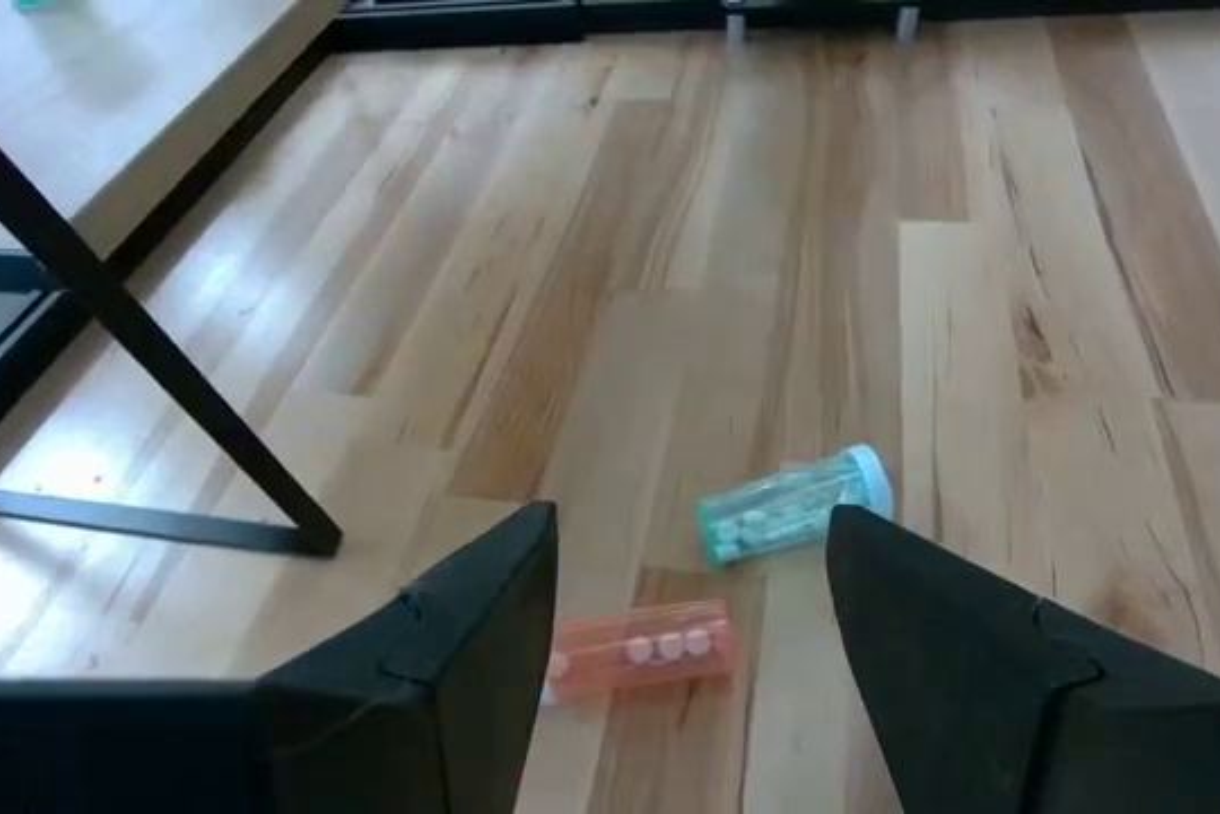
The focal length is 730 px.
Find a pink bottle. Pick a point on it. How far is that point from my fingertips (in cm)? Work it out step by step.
Where the fingertips would meet: pixel (707, 541), depth ≈ 11.0 cm
Pink bottle: pixel (667, 643), depth ≈ 22.0 cm
Ahead = object depth − fingertip depth = 22.0 − 11.0 = 11.0 cm
Right of the fingertips ≈ -0.2 cm
Down from the fingertips ≈ 5.0 cm
Distance = √(ahead² + right² + down²) = √(11.0² + (-0.2)² + 5.0²) = 12.1 cm
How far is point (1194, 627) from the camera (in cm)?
21.6
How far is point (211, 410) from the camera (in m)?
0.208
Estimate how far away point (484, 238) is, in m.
0.378
